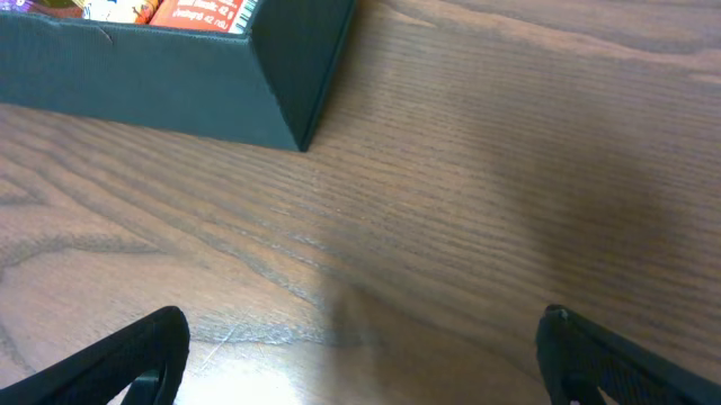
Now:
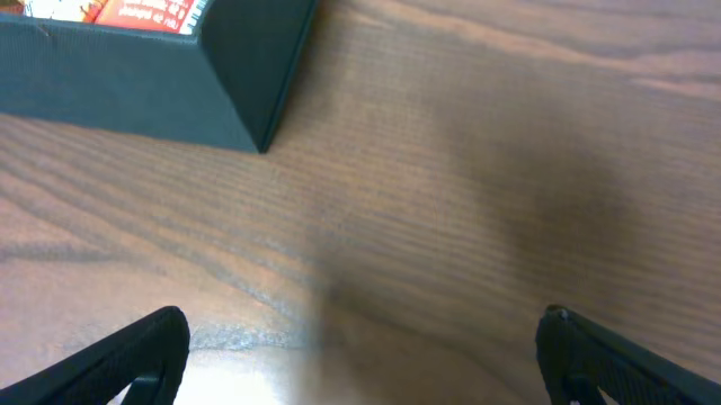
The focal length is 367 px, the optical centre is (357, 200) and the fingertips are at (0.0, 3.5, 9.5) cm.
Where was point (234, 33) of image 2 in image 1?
[281, 33]
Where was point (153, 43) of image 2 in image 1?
[205, 43]
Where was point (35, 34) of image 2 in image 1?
[97, 36]
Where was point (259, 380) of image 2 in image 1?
[301, 376]
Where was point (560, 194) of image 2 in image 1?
[608, 196]
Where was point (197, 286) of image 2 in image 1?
[239, 281]
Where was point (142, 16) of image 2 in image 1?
[194, 17]
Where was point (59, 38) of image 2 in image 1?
[118, 40]
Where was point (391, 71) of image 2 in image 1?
[431, 69]
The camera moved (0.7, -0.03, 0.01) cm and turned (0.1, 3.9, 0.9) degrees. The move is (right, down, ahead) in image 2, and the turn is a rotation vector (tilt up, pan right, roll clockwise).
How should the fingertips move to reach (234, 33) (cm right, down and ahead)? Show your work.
Match in image 1: (281, 33)
Lens distortion: small
Without the rotation = (281, 33) rotated by (-0.1, -3.9, -0.9) degrees = (252, 32)
Parallax in x = 252 - 234 = 18 px
Pixels from centre = 252 - 357 = -105 px
Depth = (focal length × move right - pixels from centre × move ahead) / parallax = (367 × 0.7 - (-105) × 0.01) / 18 = (256.9 - (-1.05)) / 18 = 257.95 / 18 = 14.3 cm
Right of the camera = (x - centre x) × depth / focal length = (234 - 357) × 14.3 / 367 = -4.8 cm
Down from the camera = (y - centre y) × depth / focal length = (33 - 200) × 14.3 / 367 = -6.5 cm
From the fingertips = (right, down, depth) - fingertips = (-4.8, -6.5, 14.3) - (0.0, 3.5, 9.5) = (-4.8, -10.0, 4.8) cm
Would the fingertips close on that exact spot? no
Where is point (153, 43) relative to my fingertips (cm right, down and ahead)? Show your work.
Match in image 1: (205, 43)
Lens distortion: small
Without the rotation = (205, 43) rotated by (-0.1, -3.9, -0.9) degrees = (172, 41)
Parallax in x = 172 - 153 = 19 px
Pixels from centre = 172 - 357 = -185 px
Depth = (focal length × move right - pixels from centre × move ahead) / parallax = (367 × 0.7 - (-185) × 0.01) / 19 = (256.9 - (-1.85)) / 19 = 258.75 / 19 = 13.6 cm
Right of the camera = (x - centre x) × depth / focal length = (153 - 357) × 13.6 / 367 = -7.6 cm
Down from the camera = (y - centre y) × depth / focal length = (43 - 200) × 13.6 / 367 = -5.8 cm
From the fingertips = (right, down, depth) - fingertips = (-7.6, -5.8, 13.6) - (0.0, 3.5, 9.5) = (-7.6, -9.3, 4.1) cm
Would the fingertips close on that exact spot? no
